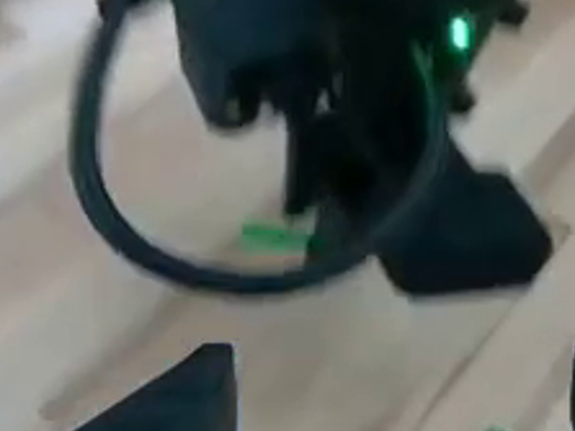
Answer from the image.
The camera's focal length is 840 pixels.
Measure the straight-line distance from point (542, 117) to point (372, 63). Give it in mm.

approx. 274 mm

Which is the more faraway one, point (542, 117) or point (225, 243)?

point (542, 117)

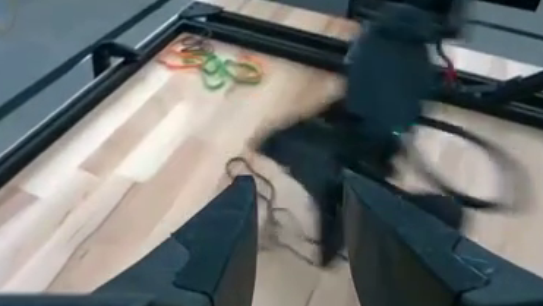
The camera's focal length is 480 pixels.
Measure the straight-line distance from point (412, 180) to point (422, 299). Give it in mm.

approx. 529 mm

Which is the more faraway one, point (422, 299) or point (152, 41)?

point (152, 41)

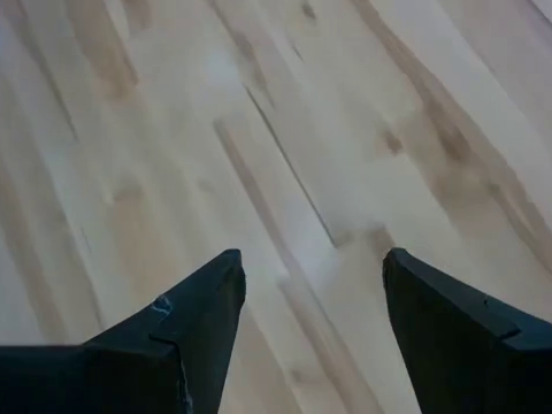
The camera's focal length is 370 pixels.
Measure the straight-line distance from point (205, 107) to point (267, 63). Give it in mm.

approx. 70 mm

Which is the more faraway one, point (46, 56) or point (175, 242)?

point (46, 56)

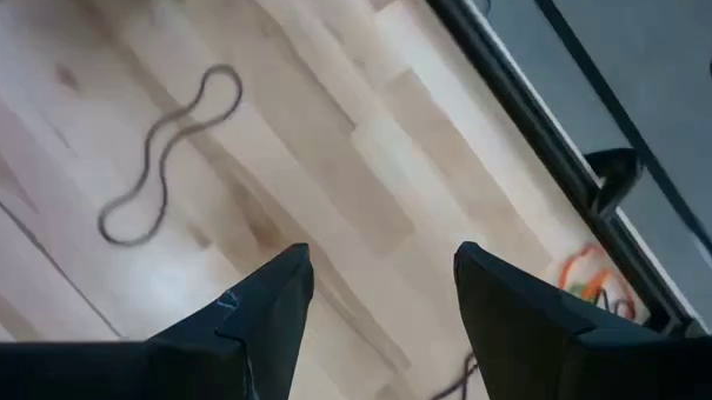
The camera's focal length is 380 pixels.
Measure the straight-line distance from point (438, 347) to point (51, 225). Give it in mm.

approx. 301 mm

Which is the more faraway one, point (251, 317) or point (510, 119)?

point (510, 119)

